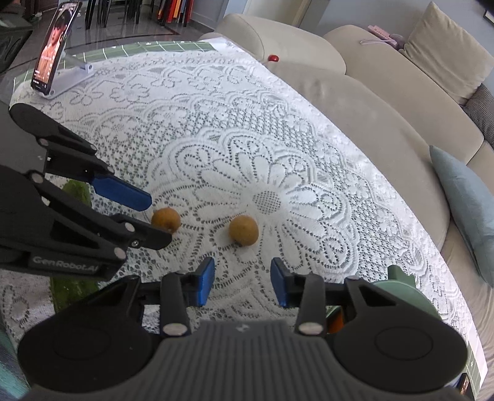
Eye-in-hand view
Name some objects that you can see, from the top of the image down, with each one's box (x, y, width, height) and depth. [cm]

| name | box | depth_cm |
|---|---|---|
| beige sofa | [207, 14, 287, 386] | 71.5 |
| beige cushion | [215, 14, 131, 60] | 62.5 |
| pink box | [367, 25, 31, 23] | 80.9 |
| beige cushion | [269, 62, 181, 187] | 47.9 |
| brown round fruit | [151, 208, 30, 26] | 18.3 |
| brown round fruit | [229, 215, 30, 31] | 20.0 |

